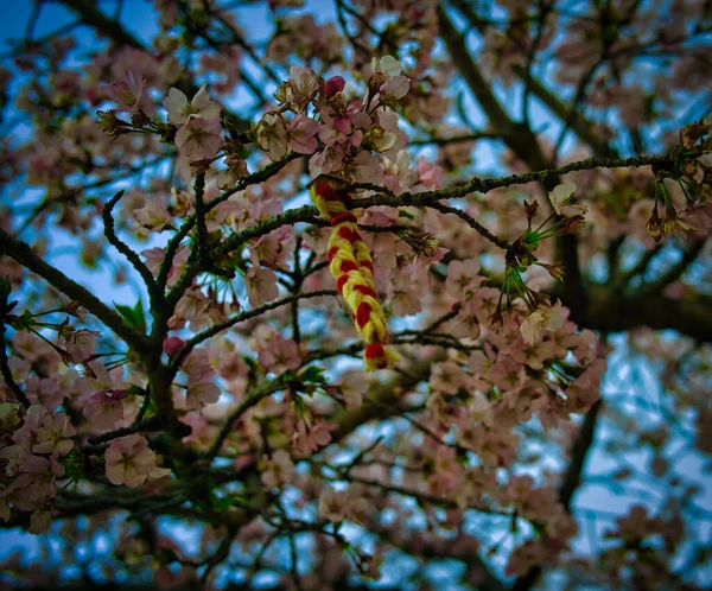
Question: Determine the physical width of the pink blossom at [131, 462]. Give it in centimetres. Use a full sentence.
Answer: The pink blossom at [131, 462] is roughly 4.0 centimeters across.

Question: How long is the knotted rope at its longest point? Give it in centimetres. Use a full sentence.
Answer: Lengthwise, the knotted rope comes in at around 9.2 centimeters.

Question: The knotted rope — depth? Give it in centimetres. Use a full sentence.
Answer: From where the picture was taken, the knotted rope is about 31.5 centimeters away.

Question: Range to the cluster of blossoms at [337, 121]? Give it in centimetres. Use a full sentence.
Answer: The cluster of blossoms at [337, 121] sits 33.7 centimeters from the camera.

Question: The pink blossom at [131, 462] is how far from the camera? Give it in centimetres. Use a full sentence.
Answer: In this image, the depth of the pink blossom at [131, 462] is roughly 40.6 centimeters.

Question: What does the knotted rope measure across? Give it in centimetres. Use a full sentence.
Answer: The breadth of the knotted rope is about 1.7 centimeters.

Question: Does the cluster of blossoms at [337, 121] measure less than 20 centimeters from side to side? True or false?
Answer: true

